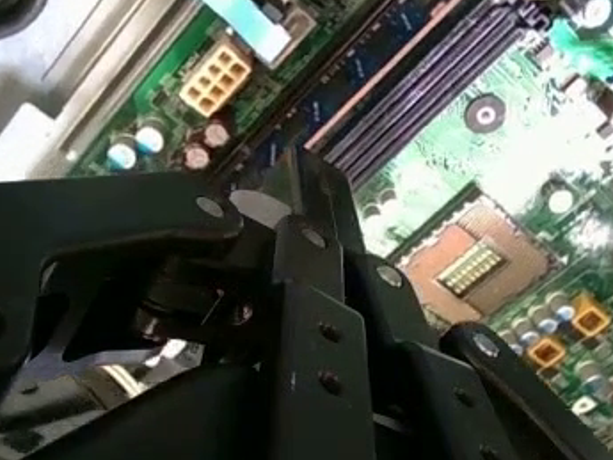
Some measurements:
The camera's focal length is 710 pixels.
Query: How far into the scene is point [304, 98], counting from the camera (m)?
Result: 0.186 meters
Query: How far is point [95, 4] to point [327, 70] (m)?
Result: 0.070 meters
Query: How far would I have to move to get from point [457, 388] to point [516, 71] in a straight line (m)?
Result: 0.129 meters
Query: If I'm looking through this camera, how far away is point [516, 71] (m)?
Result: 0.198 meters
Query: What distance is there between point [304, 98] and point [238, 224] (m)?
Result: 0.081 meters
